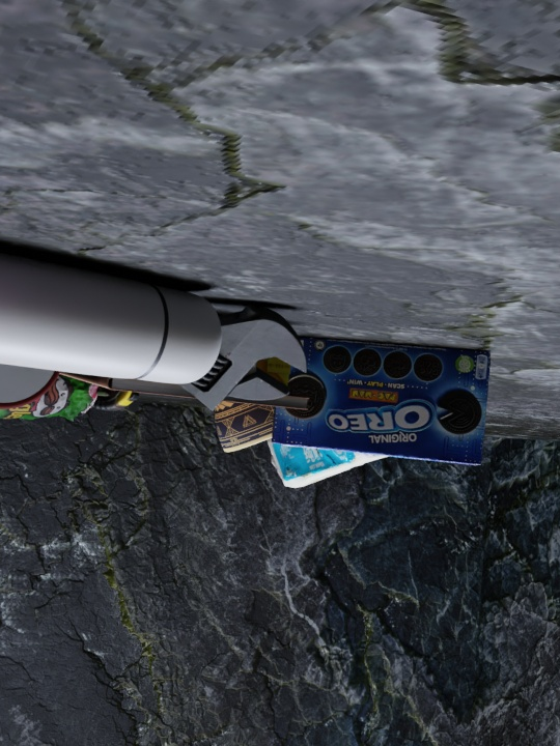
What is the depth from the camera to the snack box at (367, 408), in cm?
69.5
